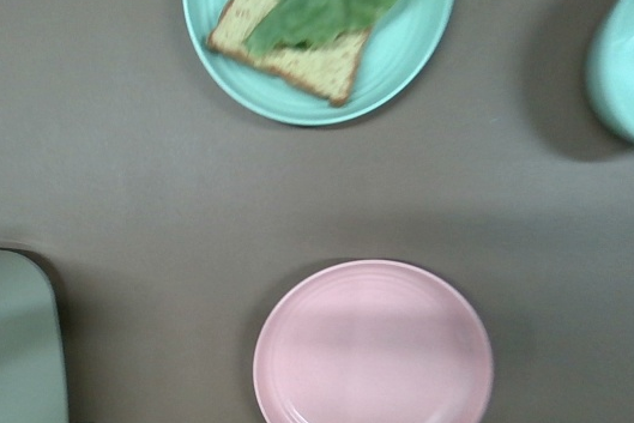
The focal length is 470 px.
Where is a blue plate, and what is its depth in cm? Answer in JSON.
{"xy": [406, 37], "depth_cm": 35.5}
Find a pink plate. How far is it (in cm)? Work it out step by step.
Pixel: (374, 344)
Opposite edges: (255, 390), (490, 347)
Size in the image = √((490 - 255)² + (390 - 347)²) = 239 px
Actual size ≈ 20.5 cm
Depth = focal length · actual size / size in the image = 470 · 20.5 / 239 = 40.3 cm
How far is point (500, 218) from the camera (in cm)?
38.1
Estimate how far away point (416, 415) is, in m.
0.417
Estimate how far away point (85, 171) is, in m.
0.401
